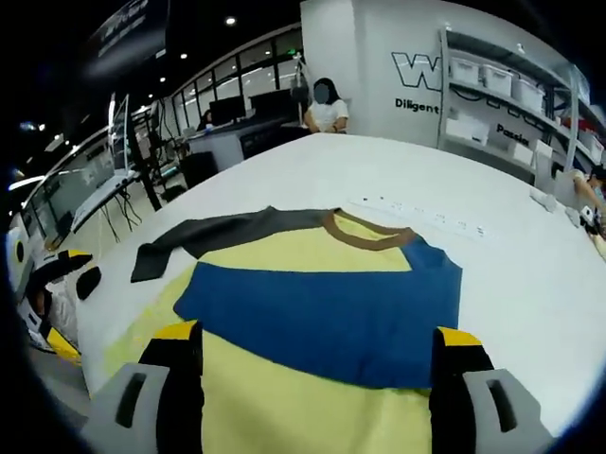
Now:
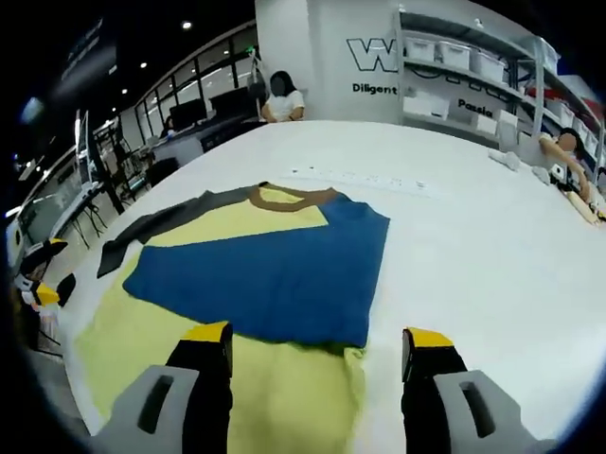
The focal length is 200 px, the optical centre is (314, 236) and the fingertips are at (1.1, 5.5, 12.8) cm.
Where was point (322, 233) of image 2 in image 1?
[407, 279]
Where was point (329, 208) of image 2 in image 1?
[410, 251]
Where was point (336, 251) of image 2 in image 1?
[422, 301]
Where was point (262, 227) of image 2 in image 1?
[344, 264]
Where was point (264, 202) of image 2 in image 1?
[342, 234]
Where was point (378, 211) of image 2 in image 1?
[452, 259]
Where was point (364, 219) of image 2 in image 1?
[442, 268]
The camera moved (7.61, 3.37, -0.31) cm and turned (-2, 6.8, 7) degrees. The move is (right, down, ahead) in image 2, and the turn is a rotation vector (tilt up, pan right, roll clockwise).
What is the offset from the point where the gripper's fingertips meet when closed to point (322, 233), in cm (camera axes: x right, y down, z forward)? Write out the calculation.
Same point in image 1: (407, 279)
Lens distortion: too large to triangulate
Estimated depth ≈ 22.2 cm
Right of the camera = (x − centre x) × depth / focal length = (322 − 314) × 22.2 / 200 = 0.9 cm
Down from the camera = (y − centre y) × depth / focal length = (233 − 236) × 22.2 / 200 = -0.3 cm
Offset = (right, down, depth) − fingertips = (0.9, -0.3, 22.2) − (1.1, 5.5, 12.8) = (-0.2, -5.8, 9.4) cm
Is that point where the fingertips would close? no
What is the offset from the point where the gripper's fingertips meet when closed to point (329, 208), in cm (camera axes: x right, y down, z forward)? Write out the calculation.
Same point in image 1: (410, 251)
Lens distortion: too large to triangulate
Estimated depth ≈ 25.6 cm
Right of the camera = (x − centre x) × depth / focal length = (329 − 314) × 25.6 / 200 = 1.9 cm
Down from the camera = (y − centre y) × depth / focal length = (208 − 236) × 25.6 / 200 = -3.6 cm
Offset = (right, down, depth) − fingertips = (1.9, -3.6, 25.6) − (1.1, 5.5, 12.8) = (0.8, -9.1, 12.8) cm
Is that point where the fingertips would close? no
